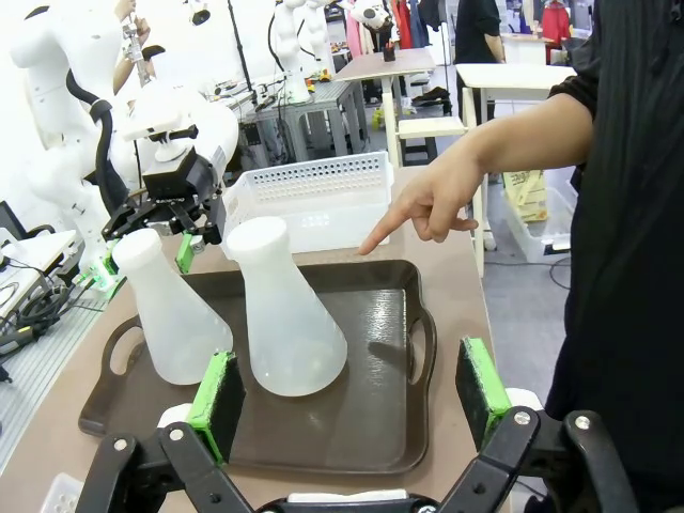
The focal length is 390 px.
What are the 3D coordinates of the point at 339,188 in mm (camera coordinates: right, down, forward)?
(-7, -145, 734)

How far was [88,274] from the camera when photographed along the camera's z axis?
0.862 meters

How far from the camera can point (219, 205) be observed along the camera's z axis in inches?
16.75

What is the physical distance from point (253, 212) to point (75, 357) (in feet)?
1.387

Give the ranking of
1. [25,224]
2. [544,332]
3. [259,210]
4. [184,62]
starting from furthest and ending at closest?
[184,62] → [25,224] → [544,332] → [259,210]

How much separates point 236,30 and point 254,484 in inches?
111.54

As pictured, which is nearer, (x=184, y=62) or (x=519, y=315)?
(x=519, y=315)

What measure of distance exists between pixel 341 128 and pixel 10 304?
6.586 ft

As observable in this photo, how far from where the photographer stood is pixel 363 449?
1.045 feet

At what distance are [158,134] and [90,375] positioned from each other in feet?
1.132

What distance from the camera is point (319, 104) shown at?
2.205m

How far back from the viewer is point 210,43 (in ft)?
7.847

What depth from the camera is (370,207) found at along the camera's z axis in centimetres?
53.5

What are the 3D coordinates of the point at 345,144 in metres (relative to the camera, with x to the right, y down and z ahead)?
(0.017, -0.754, 2.367)

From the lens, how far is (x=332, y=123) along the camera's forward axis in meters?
2.280

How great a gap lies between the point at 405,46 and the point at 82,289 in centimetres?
435.0

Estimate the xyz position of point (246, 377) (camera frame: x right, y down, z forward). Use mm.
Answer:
(-107, 126, 410)

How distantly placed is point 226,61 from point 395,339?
275.5 cm

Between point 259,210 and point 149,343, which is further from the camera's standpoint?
point 259,210

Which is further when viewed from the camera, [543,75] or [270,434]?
[543,75]

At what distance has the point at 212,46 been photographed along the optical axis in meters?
2.407

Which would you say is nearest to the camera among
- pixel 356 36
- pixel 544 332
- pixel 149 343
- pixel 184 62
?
pixel 149 343

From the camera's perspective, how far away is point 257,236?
306 mm
